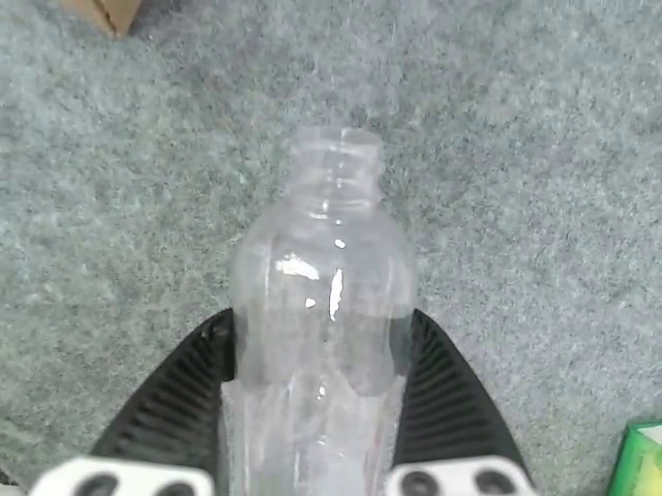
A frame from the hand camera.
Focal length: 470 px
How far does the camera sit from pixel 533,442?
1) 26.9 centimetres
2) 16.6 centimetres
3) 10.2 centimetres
1
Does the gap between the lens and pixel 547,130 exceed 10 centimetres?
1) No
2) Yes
2
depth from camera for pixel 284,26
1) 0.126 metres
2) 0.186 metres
2
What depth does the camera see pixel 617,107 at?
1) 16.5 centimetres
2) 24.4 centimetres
2
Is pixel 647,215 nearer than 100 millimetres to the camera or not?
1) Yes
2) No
2
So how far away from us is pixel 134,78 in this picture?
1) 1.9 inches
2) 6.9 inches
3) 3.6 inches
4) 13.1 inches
2
